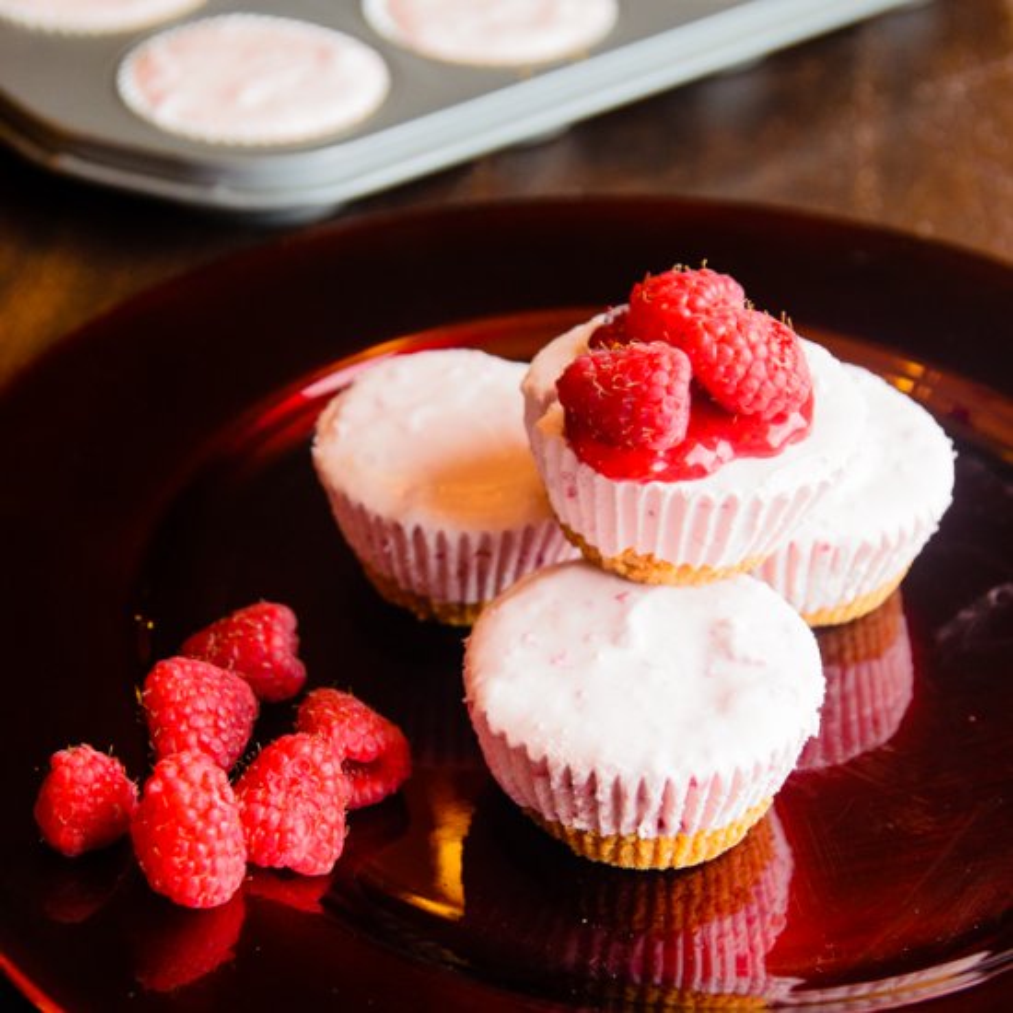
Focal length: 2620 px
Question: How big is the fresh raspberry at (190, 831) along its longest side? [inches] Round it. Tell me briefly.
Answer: The longest visible dimension of the fresh raspberry at (190, 831) is 1 inch.

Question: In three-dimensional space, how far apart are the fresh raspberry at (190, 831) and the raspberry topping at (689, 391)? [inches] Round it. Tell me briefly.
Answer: The fresh raspberry at (190, 831) and the raspberry topping at (689, 391) are 5 inches apart.

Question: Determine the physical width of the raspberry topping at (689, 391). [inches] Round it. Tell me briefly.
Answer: Edge to edge, the raspberry topping at (689, 391) spans 2 inches.

